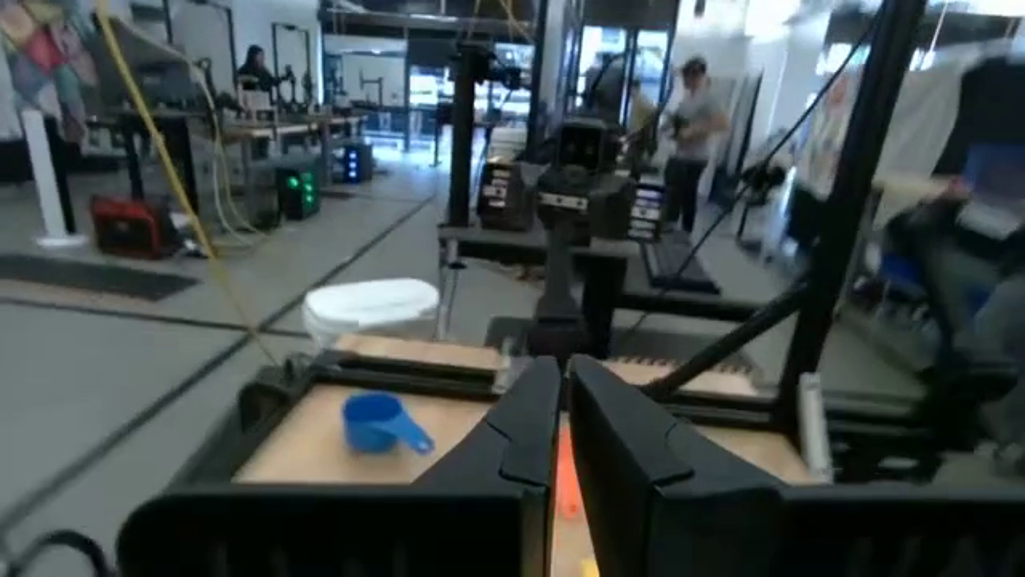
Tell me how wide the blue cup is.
9.4 cm
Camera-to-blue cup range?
65.4 cm
